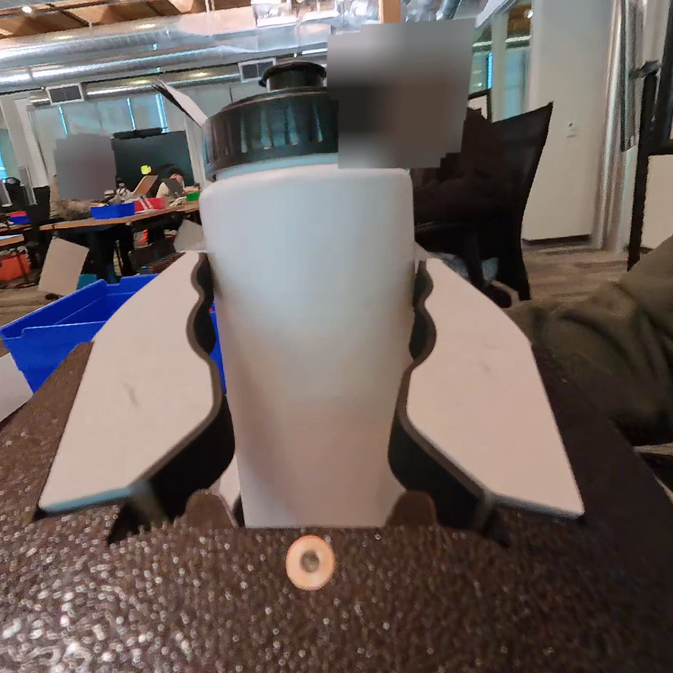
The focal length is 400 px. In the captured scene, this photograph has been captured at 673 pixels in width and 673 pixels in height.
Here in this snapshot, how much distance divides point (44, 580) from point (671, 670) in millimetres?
74

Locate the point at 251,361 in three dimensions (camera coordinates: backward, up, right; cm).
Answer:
(-12.5, -0.7, -2.7)

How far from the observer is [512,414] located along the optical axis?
77 mm

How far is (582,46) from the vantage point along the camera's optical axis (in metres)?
3.254

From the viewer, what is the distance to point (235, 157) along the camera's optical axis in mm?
106

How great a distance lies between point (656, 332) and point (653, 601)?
1.254ft

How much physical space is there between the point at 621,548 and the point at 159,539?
0.062 metres

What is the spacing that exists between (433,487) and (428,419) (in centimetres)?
1.1

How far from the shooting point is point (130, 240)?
3787 millimetres

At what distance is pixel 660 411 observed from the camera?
1.161ft

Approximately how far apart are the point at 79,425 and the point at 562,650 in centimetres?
7.5

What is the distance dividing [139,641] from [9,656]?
13mm

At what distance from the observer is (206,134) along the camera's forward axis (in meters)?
0.112

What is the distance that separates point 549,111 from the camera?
1.101 metres

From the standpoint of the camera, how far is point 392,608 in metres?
0.050

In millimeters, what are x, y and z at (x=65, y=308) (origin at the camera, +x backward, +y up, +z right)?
(-504, 40, -363)

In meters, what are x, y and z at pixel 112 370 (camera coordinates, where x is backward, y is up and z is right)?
(-0.080, -0.006, -0.046)

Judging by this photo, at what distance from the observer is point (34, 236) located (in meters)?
3.210
